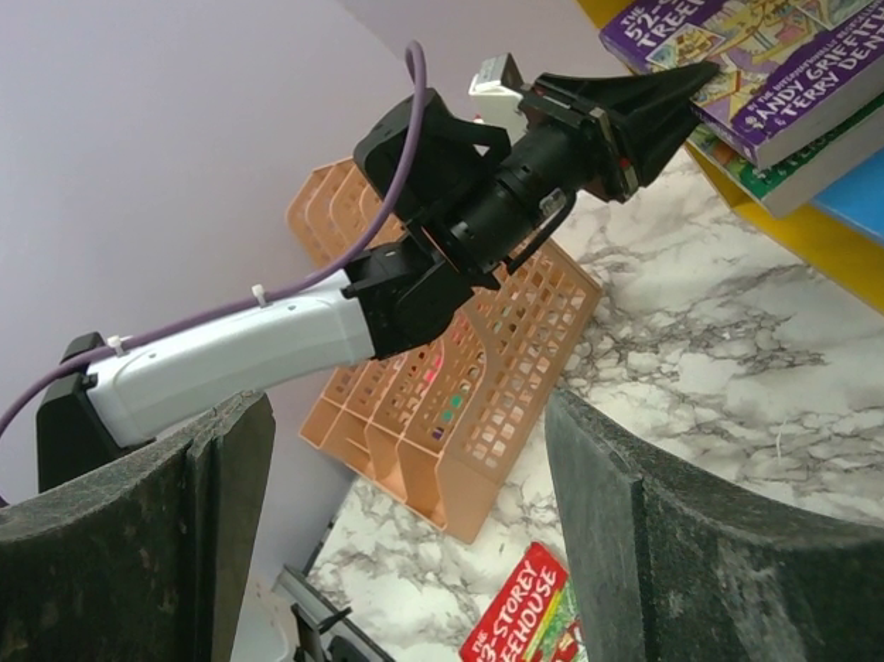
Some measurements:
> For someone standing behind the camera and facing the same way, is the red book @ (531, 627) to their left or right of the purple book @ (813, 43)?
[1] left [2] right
[1]
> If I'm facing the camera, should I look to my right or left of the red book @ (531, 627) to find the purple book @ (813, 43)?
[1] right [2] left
[2]
